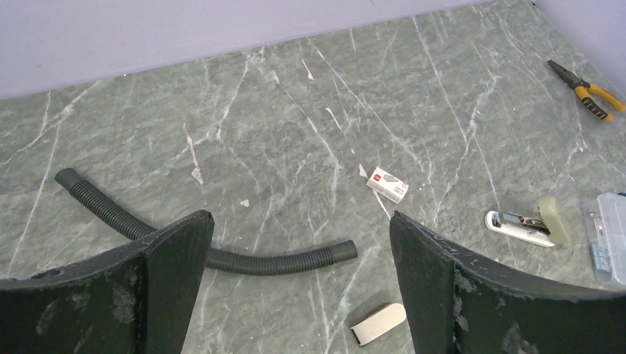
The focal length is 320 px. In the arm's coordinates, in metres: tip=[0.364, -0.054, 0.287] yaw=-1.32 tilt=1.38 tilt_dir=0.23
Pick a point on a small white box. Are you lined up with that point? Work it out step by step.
Small white box: pixel (383, 182)
Going straight down, the gripper lands at: (279, 298)
Error right in the image ≈ 0.137 m
Error up in the image ≈ 0.158 m
Image right, in the arm's axes = (cos(yaw), sin(yaw)) = (cos(-1.32), sin(-1.32)) = (0.248, -0.969)
Image up, in the arm's axes = (-sin(yaw), cos(yaw)) = (0.969, 0.248)
Move = error right × image right + error up × image up = 0.137 × (0.248, -0.969) + 0.158 × (0.969, 0.248) = (0.187, -0.094) m
New position = tip + move = (0.364, -0.054) + (0.187, -0.094) = (0.551, -0.148) m
Distance to move = √(0.187² + (-0.094)²) = 0.209 m
Lined up (within 0.02 m)? 0.209 ≥ 0.02, so no
